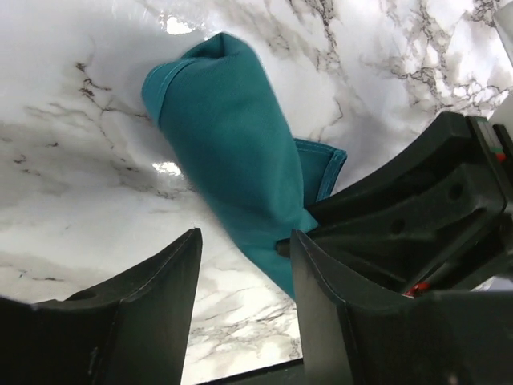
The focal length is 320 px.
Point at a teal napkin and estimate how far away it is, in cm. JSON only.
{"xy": [211, 100], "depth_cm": 13.2}
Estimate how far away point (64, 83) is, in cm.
12.6
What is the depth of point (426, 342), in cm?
3.5
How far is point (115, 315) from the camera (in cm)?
6.0
